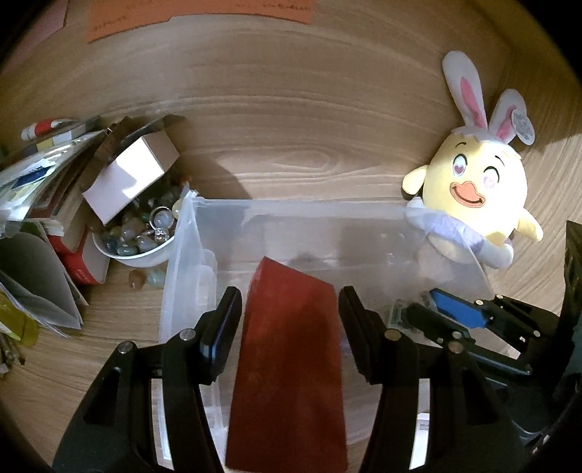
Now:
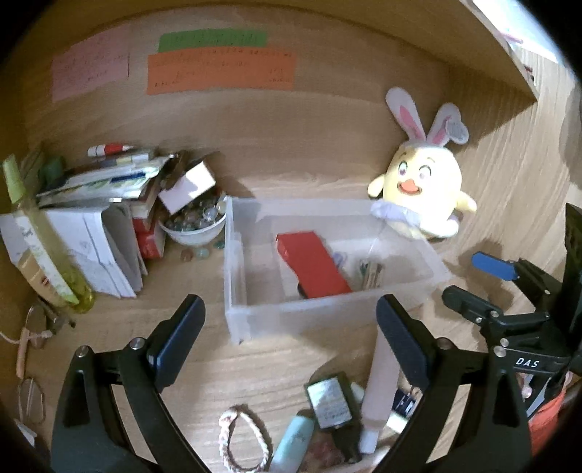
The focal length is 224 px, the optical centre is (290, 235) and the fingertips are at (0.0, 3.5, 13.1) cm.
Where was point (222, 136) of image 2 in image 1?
[190, 92]
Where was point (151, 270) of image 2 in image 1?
[92, 300]
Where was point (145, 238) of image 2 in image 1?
[72, 261]
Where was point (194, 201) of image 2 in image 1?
[136, 200]
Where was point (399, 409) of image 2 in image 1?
out of view
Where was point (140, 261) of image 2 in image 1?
[73, 290]
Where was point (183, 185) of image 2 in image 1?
[112, 180]
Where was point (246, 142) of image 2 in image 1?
[231, 102]
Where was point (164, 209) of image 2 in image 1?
[96, 216]
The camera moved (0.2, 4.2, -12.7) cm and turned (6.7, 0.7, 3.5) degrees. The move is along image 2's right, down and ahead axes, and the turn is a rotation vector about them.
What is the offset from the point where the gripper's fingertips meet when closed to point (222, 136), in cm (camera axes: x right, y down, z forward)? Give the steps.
Same point in image 1: (190, 92)
Lens distortion: too large to triangulate
Depth ≈ 29.5 cm
Right of the camera ≈ -10.1 cm
Down from the camera ≈ -14.5 cm
Offset = (right, down, depth) - fingertips = (-10.1, -14.5, 29.5) - (0.0, 3.5, 13.1) = (-10.1, -18.0, 16.4) cm
Between the fingers? no
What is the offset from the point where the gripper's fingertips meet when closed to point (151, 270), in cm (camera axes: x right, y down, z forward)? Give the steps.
Same point in image 1: (92, 300)
Lens distortion: too large to triangulate
Depth ≈ 26.6 cm
Right of the camera ≈ -19.4 cm
Down from the camera ≈ 4.9 cm
Offset = (right, down, depth) - fingertips = (-19.4, 4.9, 26.6) - (0.0, 3.5, 13.1) = (-19.4, 1.4, 13.5) cm
Between the fingers? no
